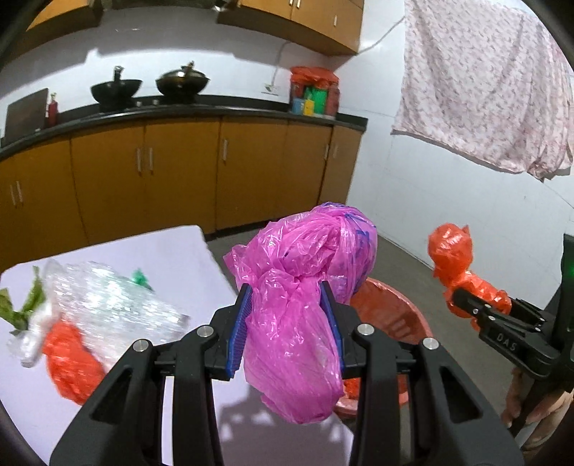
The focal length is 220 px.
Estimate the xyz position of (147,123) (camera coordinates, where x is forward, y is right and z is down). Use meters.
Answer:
(0.741, -0.610, -0.484)

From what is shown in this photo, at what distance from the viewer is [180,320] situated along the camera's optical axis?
0.800 ft

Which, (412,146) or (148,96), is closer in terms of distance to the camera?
(148,96)

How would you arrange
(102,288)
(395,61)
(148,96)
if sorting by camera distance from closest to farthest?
(102,288) → (148,96) → (395,61)

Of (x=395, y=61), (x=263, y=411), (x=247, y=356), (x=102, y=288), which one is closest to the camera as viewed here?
(x=247, y=356)

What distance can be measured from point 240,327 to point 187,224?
1.163m

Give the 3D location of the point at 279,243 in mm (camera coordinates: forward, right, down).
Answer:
(124, -4, 6)

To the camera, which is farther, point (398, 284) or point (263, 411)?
point (398, 284)

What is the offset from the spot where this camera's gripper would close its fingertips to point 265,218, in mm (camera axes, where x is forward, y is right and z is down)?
(1306, -135, -128)

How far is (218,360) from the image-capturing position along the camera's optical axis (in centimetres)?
6.2

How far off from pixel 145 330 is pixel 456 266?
13.71 inches

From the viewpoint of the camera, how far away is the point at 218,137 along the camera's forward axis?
98.5 centimetres

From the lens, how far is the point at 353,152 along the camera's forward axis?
160.9cm

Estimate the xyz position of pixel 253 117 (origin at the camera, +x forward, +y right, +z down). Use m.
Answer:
(1.034, -0.170, -0.608)

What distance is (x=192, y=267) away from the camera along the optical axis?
35.2 cm

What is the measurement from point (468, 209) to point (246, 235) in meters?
1.455

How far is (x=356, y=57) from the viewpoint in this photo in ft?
4.513

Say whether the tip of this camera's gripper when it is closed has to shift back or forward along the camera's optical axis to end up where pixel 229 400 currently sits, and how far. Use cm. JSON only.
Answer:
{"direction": "forward", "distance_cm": 5.2}

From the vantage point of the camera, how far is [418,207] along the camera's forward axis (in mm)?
1350

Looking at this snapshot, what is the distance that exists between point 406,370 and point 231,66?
70.68 inches

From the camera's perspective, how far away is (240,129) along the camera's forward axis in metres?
1.032

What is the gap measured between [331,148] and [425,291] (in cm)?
113.9

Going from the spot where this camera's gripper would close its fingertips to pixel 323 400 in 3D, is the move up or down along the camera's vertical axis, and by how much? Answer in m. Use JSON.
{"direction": "down", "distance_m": 0.030}

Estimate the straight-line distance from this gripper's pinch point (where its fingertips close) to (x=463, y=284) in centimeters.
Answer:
18.0

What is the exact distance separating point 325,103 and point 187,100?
111.8 cm

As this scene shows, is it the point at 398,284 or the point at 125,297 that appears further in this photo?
the point at 398,284

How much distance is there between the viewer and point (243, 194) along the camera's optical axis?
4.074 ft
